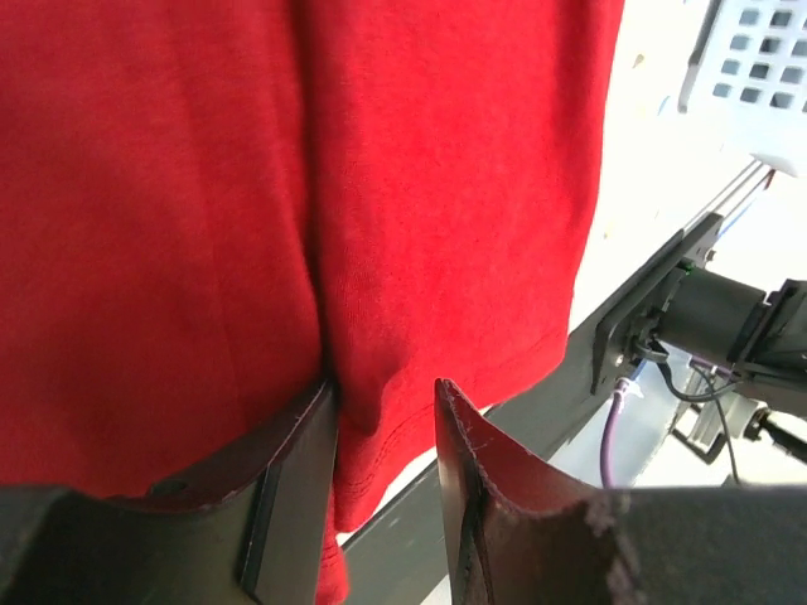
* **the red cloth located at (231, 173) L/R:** left
